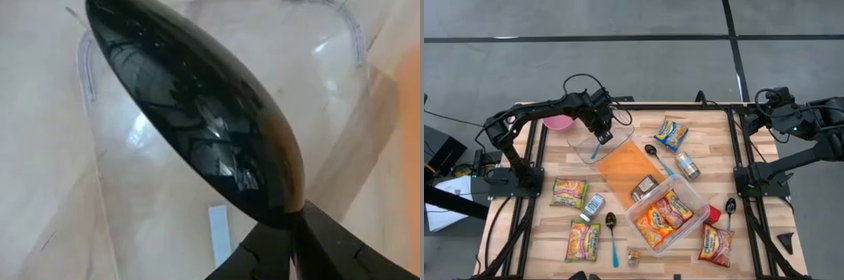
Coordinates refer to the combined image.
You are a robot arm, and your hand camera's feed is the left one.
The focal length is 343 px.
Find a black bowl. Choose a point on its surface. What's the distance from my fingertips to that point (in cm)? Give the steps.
Where the fingertips would meet: pixel (294, 217), depth ≈ 11.0 cm
Black bowl: pixel (199, 101), depth ≈ 7.5 cm
Forward = object depth - fingertip depth = 7.5 - 11.0 = -3.5 cm
Right of the fingertips ≈ -2.4 cm
Down from the fingertips ≈ -3.1 cm
Straight-line distance = √(forward² + right² + down²) = √((-3.5)² + (-2.4)² + (-3.1)²) = 5.3 cm
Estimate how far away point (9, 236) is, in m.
0.164
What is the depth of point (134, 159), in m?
0.172
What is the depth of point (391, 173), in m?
0.197
